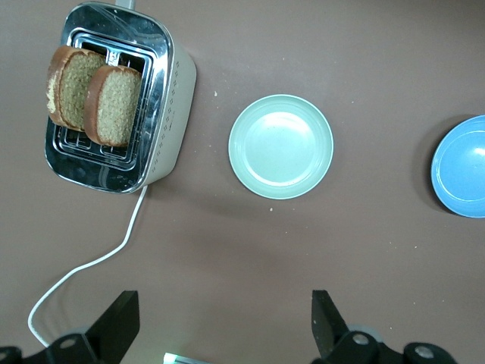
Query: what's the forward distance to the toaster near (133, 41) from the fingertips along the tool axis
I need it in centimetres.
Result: 23.7 centimetres more.
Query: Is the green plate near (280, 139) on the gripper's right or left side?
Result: My answer: right.
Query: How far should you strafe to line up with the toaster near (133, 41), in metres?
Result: Maybe 0.135 metres left.
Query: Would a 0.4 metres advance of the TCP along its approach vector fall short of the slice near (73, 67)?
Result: Nope
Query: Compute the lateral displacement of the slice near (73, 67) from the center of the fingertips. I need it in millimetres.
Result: Estimate: 203 millimetres left.
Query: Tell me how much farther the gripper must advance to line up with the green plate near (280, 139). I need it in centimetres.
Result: 41.6 centimetres from the fingertips.
